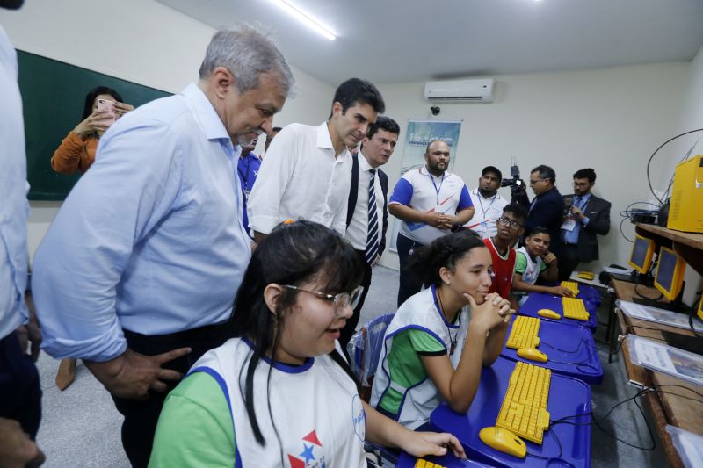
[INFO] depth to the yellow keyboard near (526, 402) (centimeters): 110
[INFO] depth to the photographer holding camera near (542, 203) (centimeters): 327
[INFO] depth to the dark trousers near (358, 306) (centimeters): 209
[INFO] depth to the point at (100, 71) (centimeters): 301
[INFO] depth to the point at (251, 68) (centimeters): 94
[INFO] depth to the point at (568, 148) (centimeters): 383
